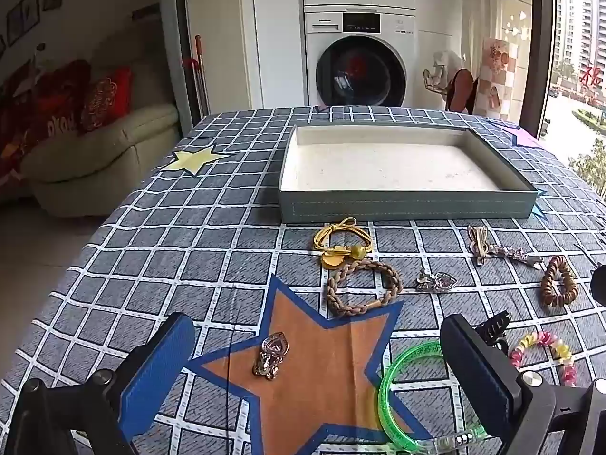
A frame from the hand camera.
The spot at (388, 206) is 1.7 centimeters above the table.
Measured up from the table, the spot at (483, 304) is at 0.0 centimeters.
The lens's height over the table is 17.4 centimeters.
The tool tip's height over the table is 6.6 centimeters.
